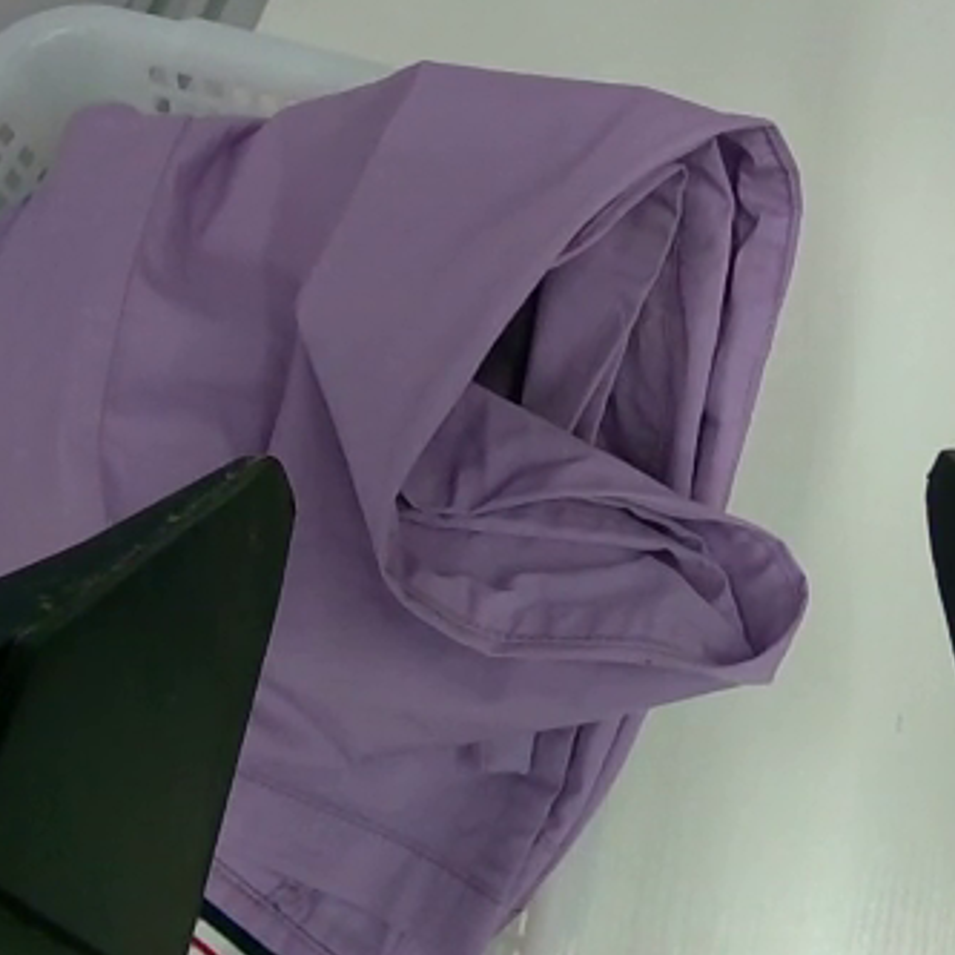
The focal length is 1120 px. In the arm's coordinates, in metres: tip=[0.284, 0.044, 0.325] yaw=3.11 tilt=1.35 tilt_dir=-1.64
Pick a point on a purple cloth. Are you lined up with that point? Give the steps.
Purple cloth: pixel (520, 572)
Going straight down, the gripper lands at: (515, 674)
Gap right in the picture ≈ -0.001 m
Gap up in the picture ≈ 0.023 m
Picture right, in the arm's axes = (cos(yaw), sin(yaw)) = (cos(3.11), sin(3.11)) = (-1.000, 0.032)
Picture up, in the arm's axes = (-sin(yaw), cos(yaw)) = (-0.032, -1.000)
Move = gap right × picture right + gap up × picture up = -0.001 × (-1.000, 0.032) + 0.023 × (-0.032, -1.000) = (0.000, -0.023) m
New position = tip + move = (0.284, 0.044) + (0.000, -0.023) = (0.284, 0.021) m
Length of the move = √(0.000² + (-0.023)²) = 0.023 m
Lined up (within 0.02 m)? 0.023 ≥ 0.02, so no
